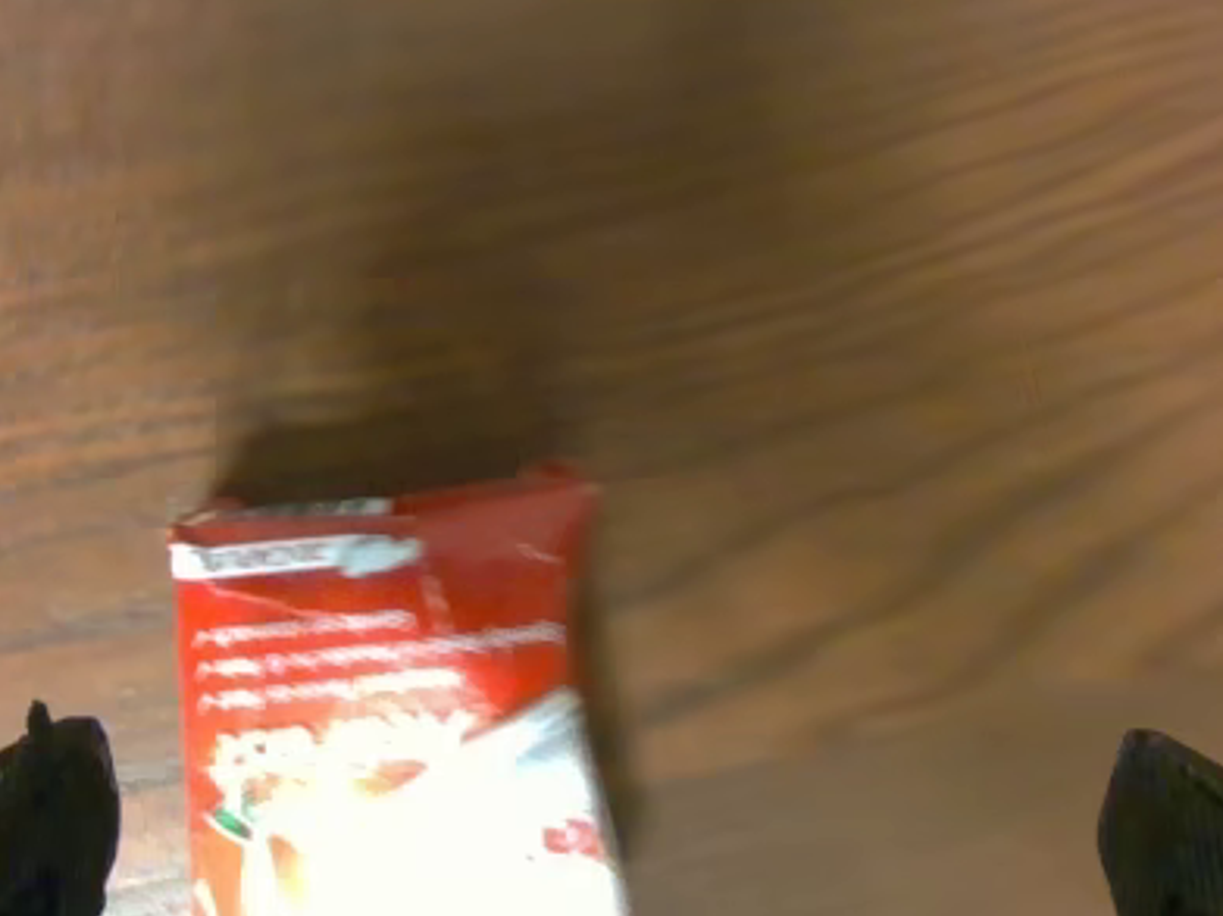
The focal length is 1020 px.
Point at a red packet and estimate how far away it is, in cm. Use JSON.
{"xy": [405, 867], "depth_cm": 15.7}
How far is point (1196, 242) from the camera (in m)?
0.231
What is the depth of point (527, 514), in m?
0.167
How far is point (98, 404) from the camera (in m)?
0.188
